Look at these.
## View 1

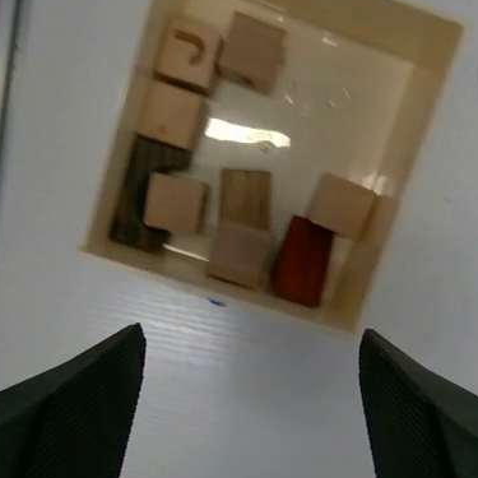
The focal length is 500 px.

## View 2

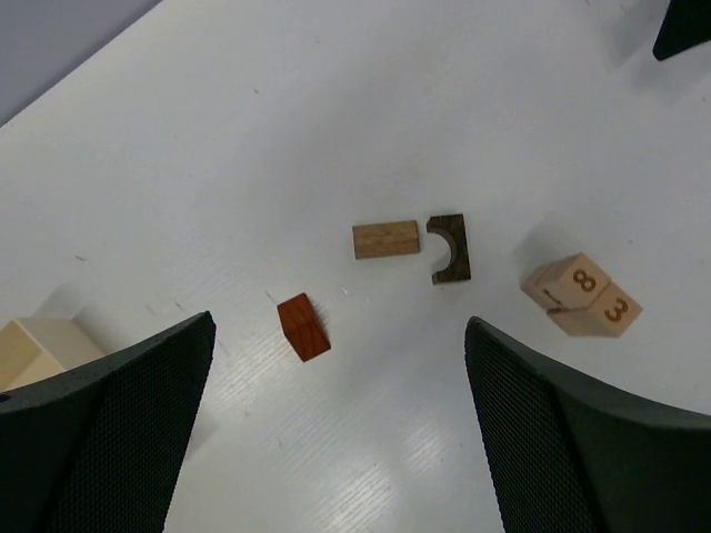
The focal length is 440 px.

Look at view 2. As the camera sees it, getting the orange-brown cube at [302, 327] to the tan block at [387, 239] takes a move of 75 millimetres to the right, 78 millimetres up and 21 millimetres forward.
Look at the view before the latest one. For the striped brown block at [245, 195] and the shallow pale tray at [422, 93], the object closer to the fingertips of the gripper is the striped brown block.
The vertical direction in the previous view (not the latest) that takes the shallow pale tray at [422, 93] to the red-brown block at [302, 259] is down.
